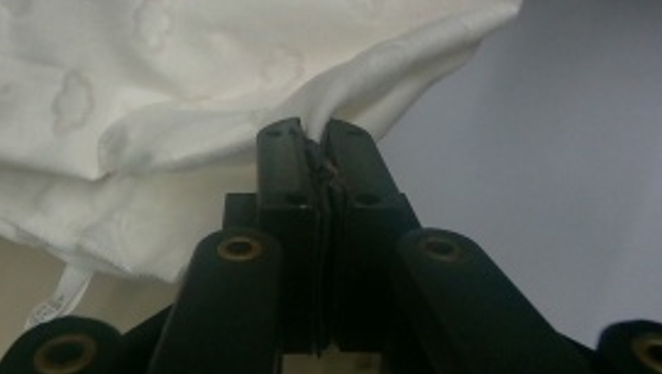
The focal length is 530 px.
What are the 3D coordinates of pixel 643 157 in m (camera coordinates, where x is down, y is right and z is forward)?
(-0.015, 0.151, 0.281)

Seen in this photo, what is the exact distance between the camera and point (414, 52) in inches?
4.94

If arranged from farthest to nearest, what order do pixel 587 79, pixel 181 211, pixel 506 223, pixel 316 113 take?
pixel 587 79
pixel 506 223
pixel 181 211
pixel 316 113

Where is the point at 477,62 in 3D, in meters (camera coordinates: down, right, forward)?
(-0.071, 0.082, 0.310)

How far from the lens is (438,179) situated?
0.935ft

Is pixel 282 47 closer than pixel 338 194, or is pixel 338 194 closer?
pixel 338 194

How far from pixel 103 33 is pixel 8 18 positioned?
26 millimetres

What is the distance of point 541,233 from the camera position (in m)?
0.271

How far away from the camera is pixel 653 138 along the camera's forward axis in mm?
284

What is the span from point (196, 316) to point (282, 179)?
1.31 inches

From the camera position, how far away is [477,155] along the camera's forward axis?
288mm

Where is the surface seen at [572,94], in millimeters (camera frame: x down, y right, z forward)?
(-50, 127, 297)

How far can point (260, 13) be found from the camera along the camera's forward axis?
145 millimetres

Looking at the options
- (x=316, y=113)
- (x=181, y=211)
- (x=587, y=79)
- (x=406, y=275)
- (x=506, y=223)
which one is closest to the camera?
(x=406, y=275)

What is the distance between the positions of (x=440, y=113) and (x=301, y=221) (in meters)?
0.231

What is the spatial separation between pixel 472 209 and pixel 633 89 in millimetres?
108

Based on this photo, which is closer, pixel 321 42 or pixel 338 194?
pixel 338 194

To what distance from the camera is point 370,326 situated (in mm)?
86

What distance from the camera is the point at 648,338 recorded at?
66 mm

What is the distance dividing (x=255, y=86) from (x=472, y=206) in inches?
6.54

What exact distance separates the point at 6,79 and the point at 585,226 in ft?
0.832

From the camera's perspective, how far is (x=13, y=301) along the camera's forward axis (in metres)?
0.274

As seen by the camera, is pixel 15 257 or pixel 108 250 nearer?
pixel 108 250
